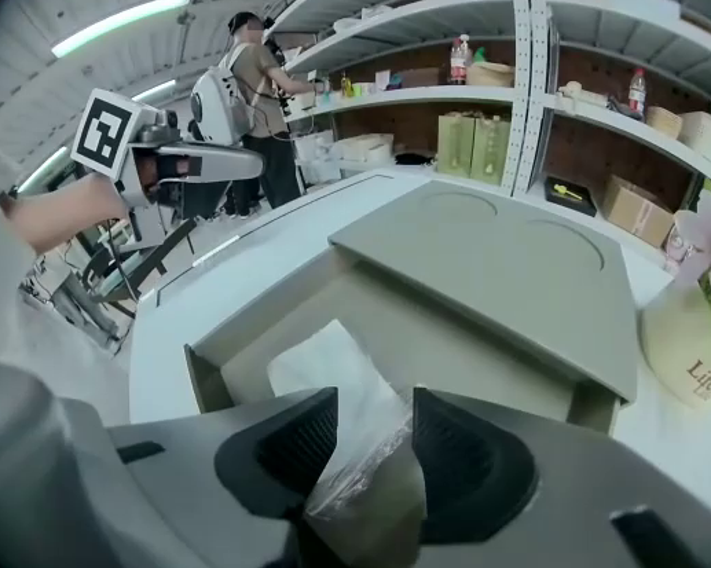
Q1. Please estimate how far the surface at (398, 385) lies from the package at pixel (333, 369). I need it in centimetres. A rough figure will do. Just the number.
A1. 4

